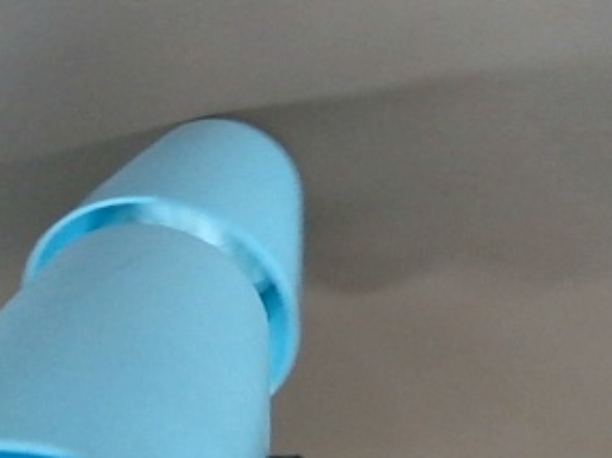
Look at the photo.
**Between the paler cup at 236,202 and the held cup at 120,407, what's the distance, in inches? Digits only.**
3.9

**From where this photo was taken, how far away is the held cup at 120,407, in inches? Digits only.**
5.3

**Need depth of the paler cup at 236,202 from the camera. Answer in inches. Digits only.**
8.9

**Compare the depth of the spot at 313,377 and the spot at 219,3; which is closer to the camera?**
spot at 219,3

**Depth estimate for the spot at 461,283, please. Answer in inches. Digits only.**
12.4

**How far is it from the spot at 461,283 over to the spot at 142,48, in inches? Digits only.**
5.7

**Let me check the distance from the spot at 473,217 to the spot at 219,3. Answer in inches. Digits only.**
4.6

**Quick one: depth of the spot at 422,120, in inches? Digits only.**
11.2

